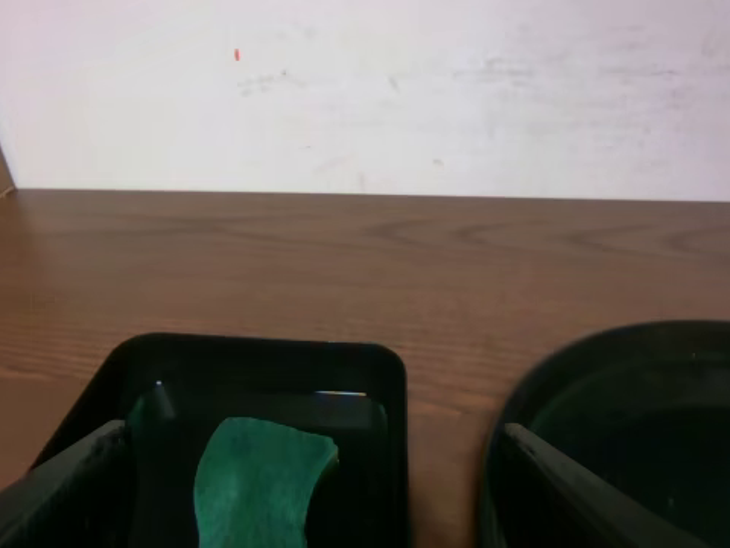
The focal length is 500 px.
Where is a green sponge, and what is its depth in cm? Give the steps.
Pixel: (265, 463)
Endpoints: (197, 474), (307, 504)
Size in the image = sqrt((307 - 197)^2 + (504 - 474)^2) = 114 px
Physical size ≈ 5.8 cm
Distance = focal length * physical size / size in the image = 500 * 5.8 / 114 = 25.4 cm
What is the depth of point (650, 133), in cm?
52.6
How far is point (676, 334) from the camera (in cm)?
33.4
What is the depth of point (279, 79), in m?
0.554
